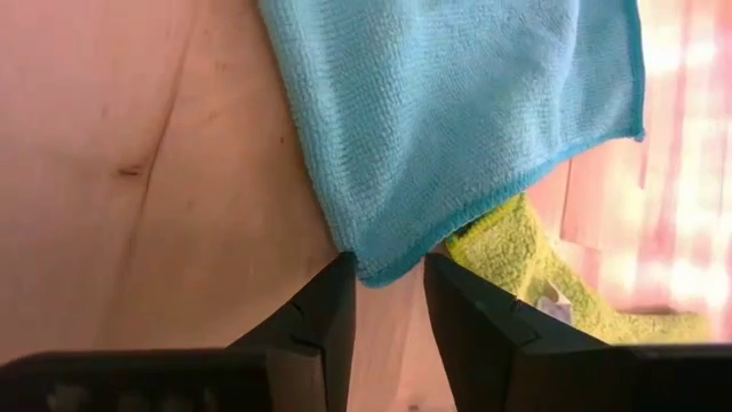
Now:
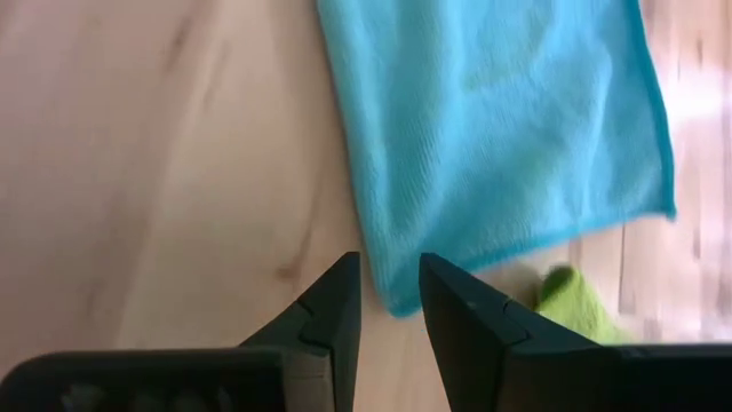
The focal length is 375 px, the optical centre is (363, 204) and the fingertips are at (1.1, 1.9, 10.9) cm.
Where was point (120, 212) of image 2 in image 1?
out of view
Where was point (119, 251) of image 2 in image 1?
out of view
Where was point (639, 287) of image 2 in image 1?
[583, 214]
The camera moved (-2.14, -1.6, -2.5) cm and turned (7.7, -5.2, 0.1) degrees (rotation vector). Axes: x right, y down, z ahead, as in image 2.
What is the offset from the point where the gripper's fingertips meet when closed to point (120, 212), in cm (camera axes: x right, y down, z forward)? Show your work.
Same point in image 1: out of view, so can't triangulate
Estimated depth ≈ 9.6 cm
Right of the camera = (x - centre x) · depth / focal length = (120 - 363) · 9.6 / 375 = -6.2 cm
Down from the camera = (y - centre y) · depth / focal length = (212 - 204) · 9.6 / 375 = 0.2 cm
Offset = (right, down, depth) - fingertips = (-6.2, 0.2, 9.6) - (1.1, 1.9, 10.9) = (-7.3, -1.7, -1.3) cm
If I closed now, would that point be between the fingertips? no
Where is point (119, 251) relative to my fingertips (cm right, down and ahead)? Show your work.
Same point in image 1: out of view, so can't triangulate
Estimated depth ≈ 9.5 cm
Right of the camera = (x - centre x) · depth / focal length = (119 - 363) · 9.5 / 375 = -6.2 cm
Down from the camera = (y - centre y) · depth / focal length = (251 - 204) · 9.5 / 375 = 1.2 cm
Offset = (right, down, depth) - fingertips = (-6.2, 1.2, 9.5) - (1.1, 1.9, 10.9) = (-7.3, -0.7, -1.4) cm
If I closed now, would that point be between the fingertips? no
